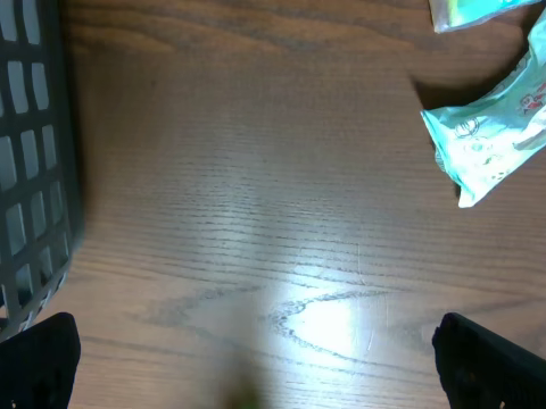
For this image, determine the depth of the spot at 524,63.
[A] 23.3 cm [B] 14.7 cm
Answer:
A
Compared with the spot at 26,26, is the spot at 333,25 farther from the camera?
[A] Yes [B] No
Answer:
A
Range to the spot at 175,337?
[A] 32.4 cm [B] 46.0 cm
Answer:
A
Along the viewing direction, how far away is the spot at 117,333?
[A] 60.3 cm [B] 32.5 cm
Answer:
B
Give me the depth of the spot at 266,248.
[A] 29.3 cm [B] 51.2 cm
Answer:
A
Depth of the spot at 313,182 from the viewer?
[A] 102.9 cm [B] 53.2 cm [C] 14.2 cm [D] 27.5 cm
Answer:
D
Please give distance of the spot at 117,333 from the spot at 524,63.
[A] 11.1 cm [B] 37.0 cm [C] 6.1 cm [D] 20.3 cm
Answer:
B
